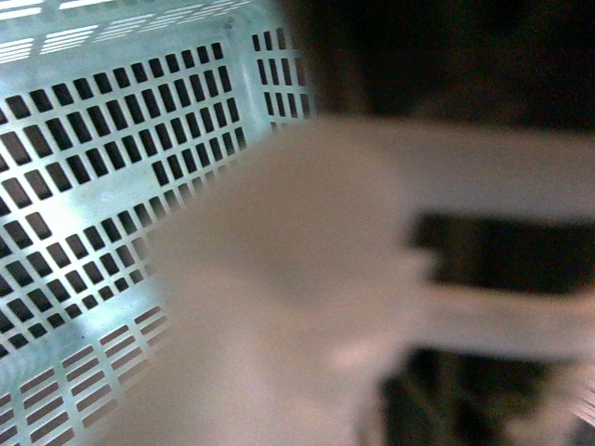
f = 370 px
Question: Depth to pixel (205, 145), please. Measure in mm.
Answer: 332 mm

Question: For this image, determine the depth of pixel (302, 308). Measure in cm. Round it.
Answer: 8 cm

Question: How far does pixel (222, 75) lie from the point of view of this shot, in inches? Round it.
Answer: 13 in

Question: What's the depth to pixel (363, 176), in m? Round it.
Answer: 0.08 m

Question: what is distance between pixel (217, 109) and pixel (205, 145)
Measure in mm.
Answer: 33 mm

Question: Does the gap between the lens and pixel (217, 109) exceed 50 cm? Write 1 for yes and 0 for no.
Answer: 0

